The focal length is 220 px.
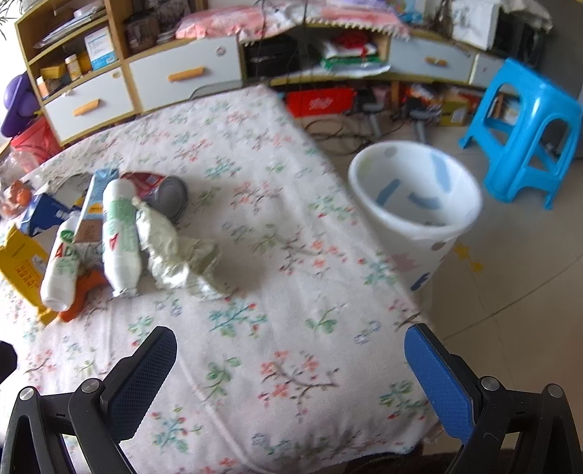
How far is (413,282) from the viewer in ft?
1.193

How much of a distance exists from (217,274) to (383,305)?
14.9 cm

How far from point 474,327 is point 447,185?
36.2cm

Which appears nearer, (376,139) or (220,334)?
(220,334)

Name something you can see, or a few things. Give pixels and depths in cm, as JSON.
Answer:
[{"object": "white bottle", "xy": [121, 237], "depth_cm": 19.6}, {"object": "bin", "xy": [416, 208], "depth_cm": 42.1}, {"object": "worktop", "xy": [255, 329], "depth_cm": 19.1}]

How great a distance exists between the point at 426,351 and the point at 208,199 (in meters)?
0.271

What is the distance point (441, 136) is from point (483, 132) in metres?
0.268

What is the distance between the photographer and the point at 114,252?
19.0 centimetres

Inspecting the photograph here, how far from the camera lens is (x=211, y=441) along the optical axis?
0.456 feet

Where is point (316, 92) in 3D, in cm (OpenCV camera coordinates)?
(10.0, -61.0, 88.3)

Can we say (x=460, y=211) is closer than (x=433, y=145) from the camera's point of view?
Yes

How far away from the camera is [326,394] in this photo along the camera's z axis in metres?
0.157

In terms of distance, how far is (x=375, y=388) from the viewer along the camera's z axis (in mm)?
156

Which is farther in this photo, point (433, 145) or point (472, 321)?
point (433, 145)

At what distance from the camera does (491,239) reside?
61.4 centimetres

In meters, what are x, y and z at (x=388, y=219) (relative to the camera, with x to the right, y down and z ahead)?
(0.111, -0.028, 0.273)

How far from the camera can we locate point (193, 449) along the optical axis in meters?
0.134

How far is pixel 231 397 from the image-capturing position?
0.516ft
